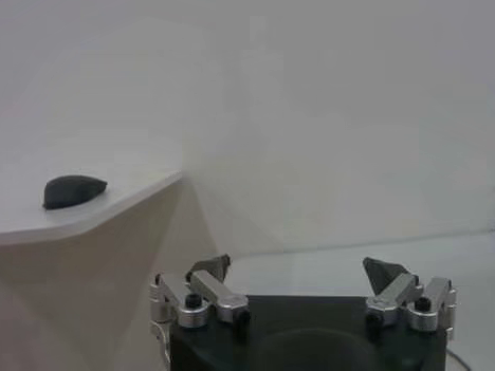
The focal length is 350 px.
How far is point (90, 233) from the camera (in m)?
0.756
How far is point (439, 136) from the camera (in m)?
0.674
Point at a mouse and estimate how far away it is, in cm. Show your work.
Position in the image: (70, 190)
Edge pixels: (45, 195), (106, 184)
Size in the image = √((106 − 45)² + (195 − 184)²) = 62 px
Physical size ≈ 9.2 cm
Depth = focal length × physical size / size in the image = 350 × 9.2 / 62 = 51.9 cm
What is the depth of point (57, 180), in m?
0.494
